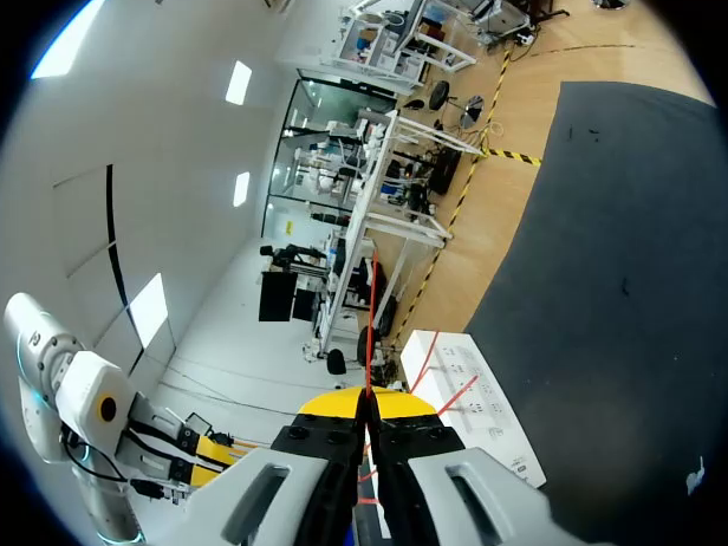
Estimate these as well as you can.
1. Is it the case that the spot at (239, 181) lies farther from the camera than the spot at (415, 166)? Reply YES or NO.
YES
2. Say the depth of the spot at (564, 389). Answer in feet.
It's 0.6 feet away.
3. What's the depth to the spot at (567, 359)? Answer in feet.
0.6 feet or so.
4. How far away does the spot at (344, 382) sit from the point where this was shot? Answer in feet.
Roughly 9.7 feet.
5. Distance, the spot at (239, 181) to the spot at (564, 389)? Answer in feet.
Approximately 15.5 feet.
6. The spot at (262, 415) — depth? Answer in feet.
Close to 7.2 feet.
